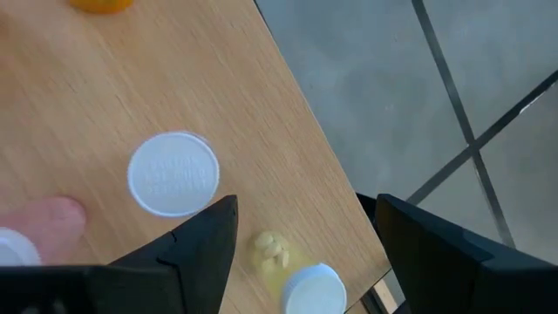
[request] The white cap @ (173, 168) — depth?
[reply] 8.5 cm
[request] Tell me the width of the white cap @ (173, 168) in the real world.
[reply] 2.6 cm
